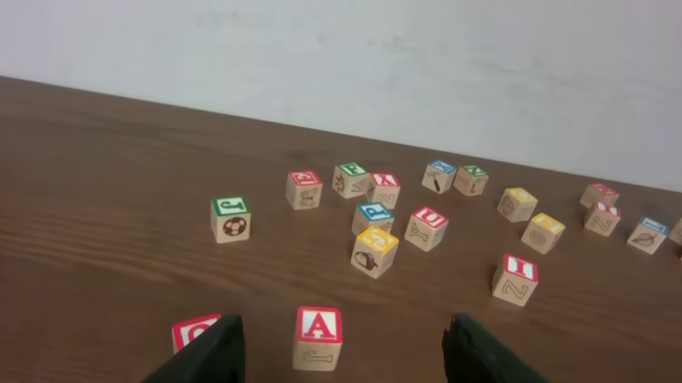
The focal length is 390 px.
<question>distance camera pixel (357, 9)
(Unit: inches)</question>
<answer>21 in</answer>
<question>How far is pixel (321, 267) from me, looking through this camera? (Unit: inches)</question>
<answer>14 in</answer>
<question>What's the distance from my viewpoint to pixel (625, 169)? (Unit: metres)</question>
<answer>0.65 m</answer>
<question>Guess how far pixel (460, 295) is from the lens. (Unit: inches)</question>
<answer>14 in</answer>
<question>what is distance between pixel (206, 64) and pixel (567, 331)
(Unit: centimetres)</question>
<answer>55 cm</answer>
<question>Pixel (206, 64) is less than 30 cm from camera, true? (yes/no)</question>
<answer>No</answer>
